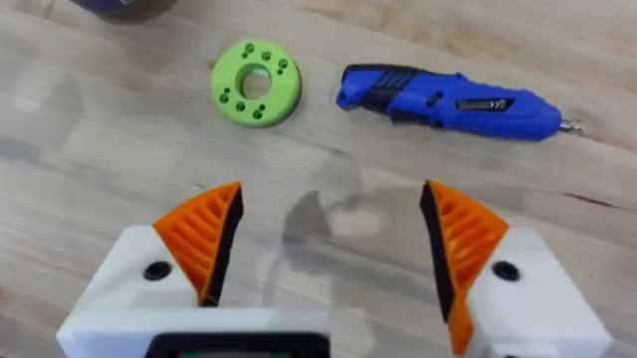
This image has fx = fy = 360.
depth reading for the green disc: 0.366 meters
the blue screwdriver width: 0.049 meters
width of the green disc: 0.089 meters
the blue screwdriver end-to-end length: 0.197 meters
